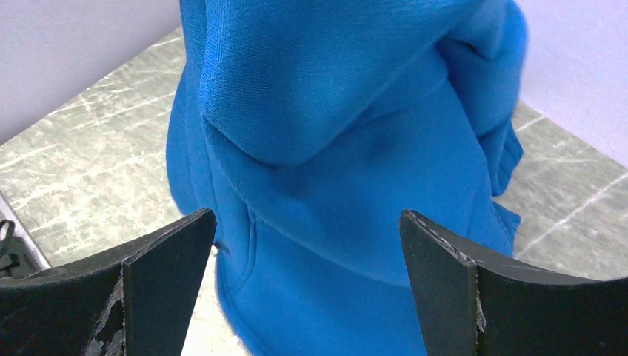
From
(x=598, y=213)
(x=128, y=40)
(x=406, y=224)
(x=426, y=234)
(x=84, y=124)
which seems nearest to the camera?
(x=426, y=234)

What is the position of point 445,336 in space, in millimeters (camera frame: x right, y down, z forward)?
(38, 48, 96)

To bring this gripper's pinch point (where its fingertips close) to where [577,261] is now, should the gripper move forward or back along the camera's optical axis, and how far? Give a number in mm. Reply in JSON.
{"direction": "forward", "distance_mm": 297}

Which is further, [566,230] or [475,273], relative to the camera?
[566,230]

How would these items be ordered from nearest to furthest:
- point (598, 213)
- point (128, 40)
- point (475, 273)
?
1. point (475, 273)
2. point (598, 213)
3. point (128, 40)

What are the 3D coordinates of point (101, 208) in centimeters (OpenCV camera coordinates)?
(-33.3, 4.8, 48.4)

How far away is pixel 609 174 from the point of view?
1.633ft

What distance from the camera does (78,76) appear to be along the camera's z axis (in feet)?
1.850

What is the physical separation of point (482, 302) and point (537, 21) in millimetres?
542

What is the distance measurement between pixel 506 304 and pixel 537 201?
20.06 inches

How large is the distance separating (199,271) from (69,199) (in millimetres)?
494

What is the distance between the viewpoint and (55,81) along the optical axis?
0.545 meters

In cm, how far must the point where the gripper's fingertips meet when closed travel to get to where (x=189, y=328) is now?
36.3

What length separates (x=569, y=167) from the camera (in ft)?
1.653

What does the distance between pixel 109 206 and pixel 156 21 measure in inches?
14.39

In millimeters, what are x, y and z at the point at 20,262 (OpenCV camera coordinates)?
(-419, 119, 445)

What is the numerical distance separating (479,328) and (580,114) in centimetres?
58.5

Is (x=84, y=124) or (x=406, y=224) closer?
(x=406, y=224)

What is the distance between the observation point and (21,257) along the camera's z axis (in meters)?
0.447

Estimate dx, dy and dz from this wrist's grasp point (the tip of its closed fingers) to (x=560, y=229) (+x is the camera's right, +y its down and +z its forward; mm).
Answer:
(358, 59, 315)

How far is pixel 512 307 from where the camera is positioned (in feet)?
0.204

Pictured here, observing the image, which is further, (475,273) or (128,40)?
(128,40)

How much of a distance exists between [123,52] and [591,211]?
0.835 metres

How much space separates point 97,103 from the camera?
1.838 feet

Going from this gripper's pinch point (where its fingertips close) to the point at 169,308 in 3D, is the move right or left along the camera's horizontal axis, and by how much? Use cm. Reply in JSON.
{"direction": "left", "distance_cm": 4.3}

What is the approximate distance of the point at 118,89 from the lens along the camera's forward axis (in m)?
0.573

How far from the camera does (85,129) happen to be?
1.771 feet
